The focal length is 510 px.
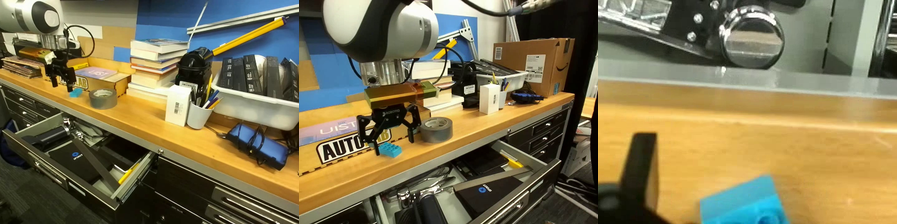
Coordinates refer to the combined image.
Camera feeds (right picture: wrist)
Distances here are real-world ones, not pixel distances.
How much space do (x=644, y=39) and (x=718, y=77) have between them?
0.315 feet

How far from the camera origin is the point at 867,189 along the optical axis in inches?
9.75

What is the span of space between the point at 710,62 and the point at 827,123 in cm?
13.1

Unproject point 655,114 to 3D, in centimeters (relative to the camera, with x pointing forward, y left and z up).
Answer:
(22.5, 4.1, -0.1)

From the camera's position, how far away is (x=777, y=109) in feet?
0.78

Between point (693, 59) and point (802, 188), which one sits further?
point (693, 59)

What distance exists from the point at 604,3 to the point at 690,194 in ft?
0.52

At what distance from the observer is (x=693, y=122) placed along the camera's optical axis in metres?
0.23

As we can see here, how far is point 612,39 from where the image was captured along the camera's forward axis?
345 millimetres

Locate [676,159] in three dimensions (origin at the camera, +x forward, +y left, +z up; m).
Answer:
(0.231, 0.033, -0.022)

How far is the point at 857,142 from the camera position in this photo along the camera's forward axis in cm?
23.9

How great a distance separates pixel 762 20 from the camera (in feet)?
0.98

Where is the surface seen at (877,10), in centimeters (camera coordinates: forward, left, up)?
(31.1, -7.6, 6.0)

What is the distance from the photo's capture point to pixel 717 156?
233 mm

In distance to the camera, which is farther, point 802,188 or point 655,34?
point 655,34

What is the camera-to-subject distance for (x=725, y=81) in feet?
0.89

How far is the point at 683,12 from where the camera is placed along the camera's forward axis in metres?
0.33

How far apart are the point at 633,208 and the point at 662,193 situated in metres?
0.13

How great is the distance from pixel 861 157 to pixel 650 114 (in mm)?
100

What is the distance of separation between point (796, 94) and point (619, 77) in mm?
92
